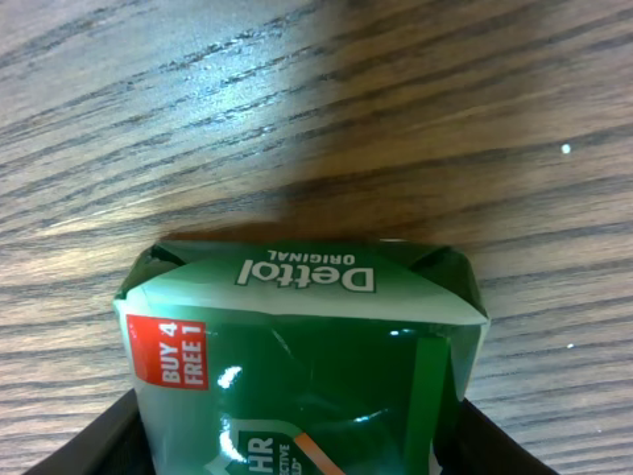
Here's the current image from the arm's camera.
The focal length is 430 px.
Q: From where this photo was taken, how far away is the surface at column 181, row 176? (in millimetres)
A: Approx. 75 millimetres.
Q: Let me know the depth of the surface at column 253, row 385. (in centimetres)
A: Approx. 6.4 centimetres.
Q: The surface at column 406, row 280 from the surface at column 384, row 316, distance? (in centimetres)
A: Approx. 1.1 centimetres.
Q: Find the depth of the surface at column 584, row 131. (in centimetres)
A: Approx. 7.1 centimetres.
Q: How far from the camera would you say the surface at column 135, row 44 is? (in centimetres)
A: Approx. 6.5 centimetres.
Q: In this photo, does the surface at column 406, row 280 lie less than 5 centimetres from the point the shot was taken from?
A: No.
